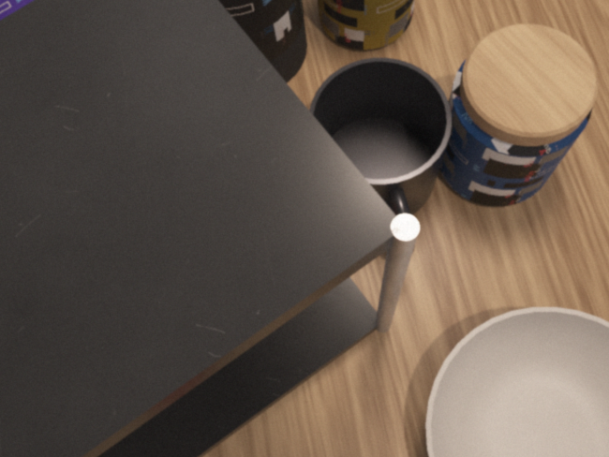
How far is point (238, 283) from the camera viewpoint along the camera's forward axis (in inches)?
9.28

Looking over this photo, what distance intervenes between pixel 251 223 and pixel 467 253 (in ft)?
0.798

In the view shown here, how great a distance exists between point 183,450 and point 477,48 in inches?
12.11

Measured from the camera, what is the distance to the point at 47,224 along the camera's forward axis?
0.818 ft

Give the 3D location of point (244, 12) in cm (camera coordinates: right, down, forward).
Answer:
(-3.9, -13.9, 40.4)

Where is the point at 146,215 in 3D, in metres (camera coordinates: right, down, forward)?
(-0.062, -0.005, 0.247)

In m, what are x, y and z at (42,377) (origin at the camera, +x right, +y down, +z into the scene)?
(-0.095, 0.054, 0.230)

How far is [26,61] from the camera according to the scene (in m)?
0.276

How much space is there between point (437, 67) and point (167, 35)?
0.277 meters

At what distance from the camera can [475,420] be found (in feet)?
1.323

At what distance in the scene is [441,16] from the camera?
1.671 ft

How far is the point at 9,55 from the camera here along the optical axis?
0.910 feet

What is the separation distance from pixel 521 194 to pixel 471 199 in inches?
1.35

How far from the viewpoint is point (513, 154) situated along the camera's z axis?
370 millimetres

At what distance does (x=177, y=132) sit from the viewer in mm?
258

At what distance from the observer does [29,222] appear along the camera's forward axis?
250 mm
